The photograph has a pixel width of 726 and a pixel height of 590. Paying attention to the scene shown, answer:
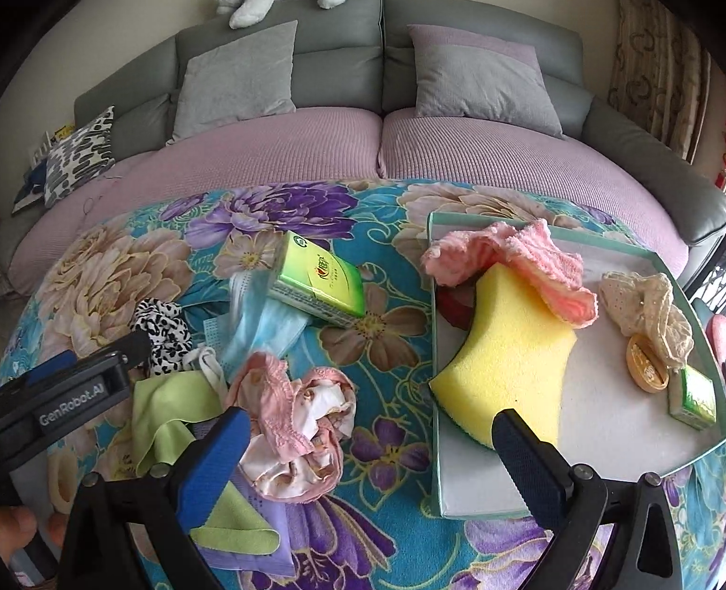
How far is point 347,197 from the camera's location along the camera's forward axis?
12.35 inches

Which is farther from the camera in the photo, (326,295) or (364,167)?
(364,167)

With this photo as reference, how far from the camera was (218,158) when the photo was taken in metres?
0.464

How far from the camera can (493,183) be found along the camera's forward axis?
0.376m

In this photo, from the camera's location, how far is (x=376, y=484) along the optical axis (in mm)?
132

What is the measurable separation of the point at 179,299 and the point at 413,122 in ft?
1.979

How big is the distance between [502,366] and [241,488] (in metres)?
0.148

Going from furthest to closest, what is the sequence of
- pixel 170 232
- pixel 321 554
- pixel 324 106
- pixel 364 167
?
pixel 324 106
pixel 364 167
pixel 170 232
pixel 321 554

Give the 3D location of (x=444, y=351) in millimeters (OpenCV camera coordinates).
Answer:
(54, 36, 182)

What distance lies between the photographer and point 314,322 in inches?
8.08

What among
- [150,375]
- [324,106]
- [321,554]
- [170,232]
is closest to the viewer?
[321,554]

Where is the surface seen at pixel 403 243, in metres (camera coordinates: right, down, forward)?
(0.037, -0.047, 0.260)

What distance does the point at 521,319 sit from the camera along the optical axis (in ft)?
0.465

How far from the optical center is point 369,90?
0.736m

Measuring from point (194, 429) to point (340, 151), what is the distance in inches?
18.17

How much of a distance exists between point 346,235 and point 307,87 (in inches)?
28.60

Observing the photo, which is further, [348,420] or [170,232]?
[170,232]

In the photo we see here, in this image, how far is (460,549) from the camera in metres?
0.102

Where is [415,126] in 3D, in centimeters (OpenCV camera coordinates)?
(11.1, -37.0, 54.9)

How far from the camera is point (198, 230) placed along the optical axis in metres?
0.296

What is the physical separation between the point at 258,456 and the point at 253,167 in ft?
1.422

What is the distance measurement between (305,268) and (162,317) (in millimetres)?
108

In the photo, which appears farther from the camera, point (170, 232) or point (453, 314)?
point (170, 232)
